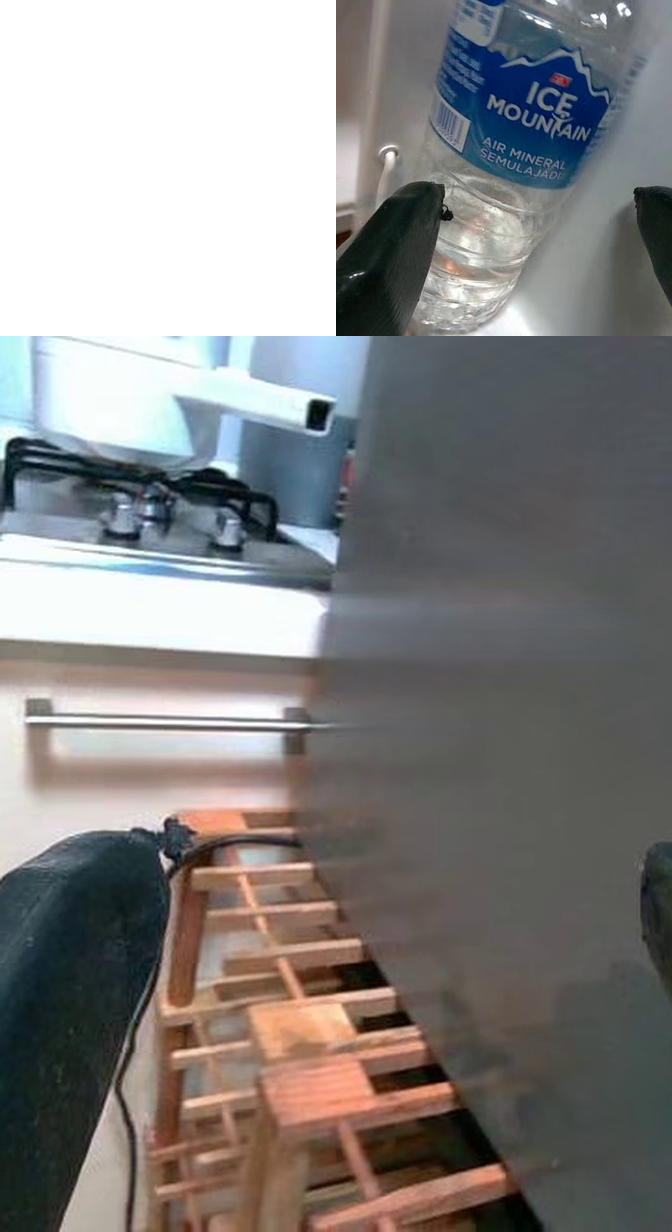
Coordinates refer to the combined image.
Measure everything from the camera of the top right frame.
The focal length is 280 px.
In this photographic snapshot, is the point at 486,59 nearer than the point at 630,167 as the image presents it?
Yes

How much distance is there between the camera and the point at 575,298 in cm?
12.2

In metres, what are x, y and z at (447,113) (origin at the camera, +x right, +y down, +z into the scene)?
(-0.016, -0.016, 0.081)

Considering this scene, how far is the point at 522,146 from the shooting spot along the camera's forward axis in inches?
2.95

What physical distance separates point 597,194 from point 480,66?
0.211ft

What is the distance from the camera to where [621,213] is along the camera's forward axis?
103mm

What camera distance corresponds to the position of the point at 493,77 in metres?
0.070

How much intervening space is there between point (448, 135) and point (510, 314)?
0.098 meters

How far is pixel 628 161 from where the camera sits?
96mm

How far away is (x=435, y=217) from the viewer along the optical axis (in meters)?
0.087

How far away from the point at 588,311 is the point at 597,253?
0.089 ft

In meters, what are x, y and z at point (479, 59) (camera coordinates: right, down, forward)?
(-0.006, -0.028, 0.072)

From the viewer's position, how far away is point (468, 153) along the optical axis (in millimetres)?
82

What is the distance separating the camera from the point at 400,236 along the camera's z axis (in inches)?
2.59

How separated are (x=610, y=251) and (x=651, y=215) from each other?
0.028 metres

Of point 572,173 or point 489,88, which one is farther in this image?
point 572,173

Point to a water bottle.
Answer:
(526,139)
